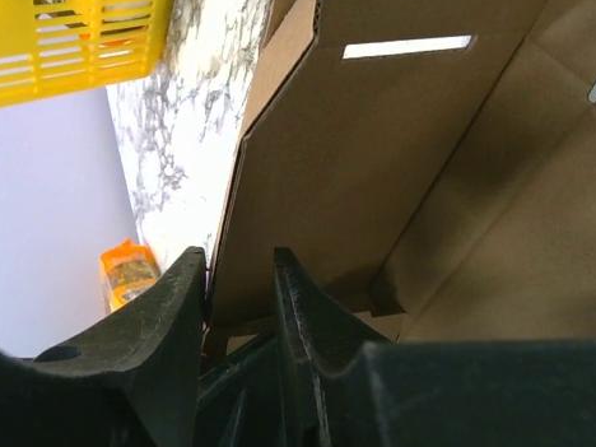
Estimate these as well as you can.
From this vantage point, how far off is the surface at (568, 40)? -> Its depth is about 0.127 m.
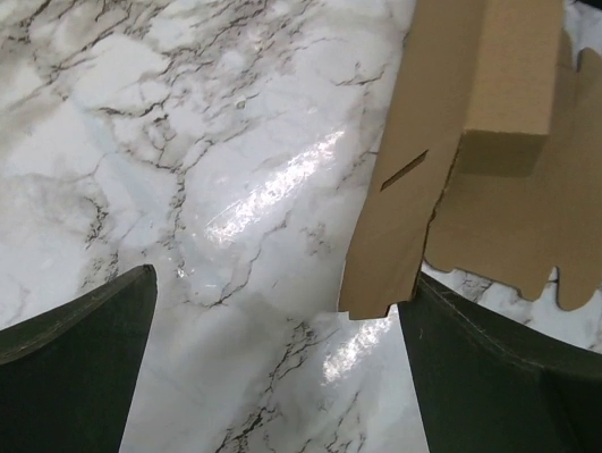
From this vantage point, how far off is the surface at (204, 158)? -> Its depth is about 0.198 m.
